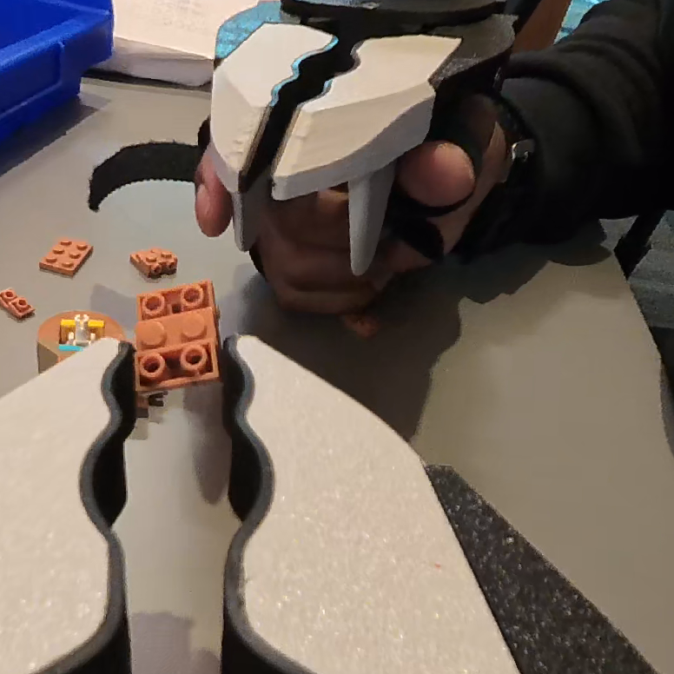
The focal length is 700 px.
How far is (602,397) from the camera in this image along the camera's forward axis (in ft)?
1.05

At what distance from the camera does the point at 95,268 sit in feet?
1.00

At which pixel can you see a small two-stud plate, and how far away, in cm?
[14,302], 26.8 cm

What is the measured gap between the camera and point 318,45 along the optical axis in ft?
0.74

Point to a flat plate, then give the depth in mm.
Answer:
[66, 255], 304 mm

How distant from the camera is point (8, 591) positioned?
0.07 m

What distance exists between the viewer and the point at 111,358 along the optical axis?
0.11 meters

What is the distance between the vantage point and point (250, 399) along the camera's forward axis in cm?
10.6

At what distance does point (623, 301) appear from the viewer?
1.282ft

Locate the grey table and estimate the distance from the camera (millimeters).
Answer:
[521,437], 288 millimeters

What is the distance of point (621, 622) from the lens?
229 mm
